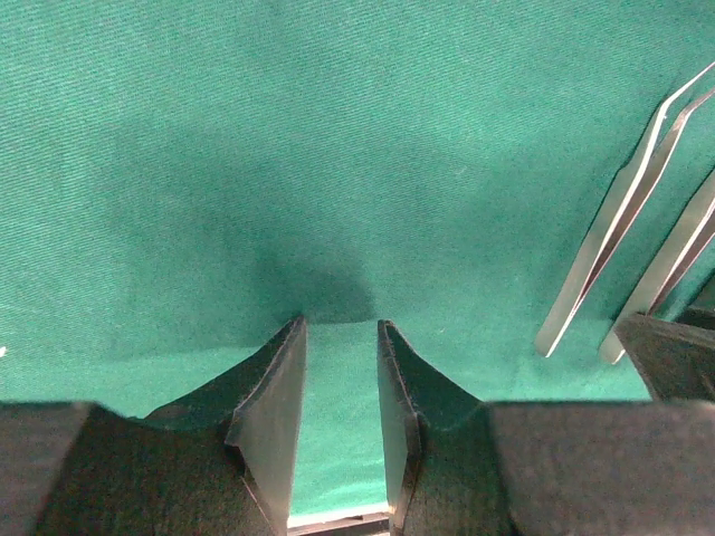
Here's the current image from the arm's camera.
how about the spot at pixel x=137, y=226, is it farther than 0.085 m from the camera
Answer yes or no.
Yes.
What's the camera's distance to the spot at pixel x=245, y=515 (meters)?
0.072 m.
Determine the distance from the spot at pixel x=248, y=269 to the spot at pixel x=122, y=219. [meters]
0.036 m.
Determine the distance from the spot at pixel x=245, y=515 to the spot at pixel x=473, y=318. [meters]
0.118 m.
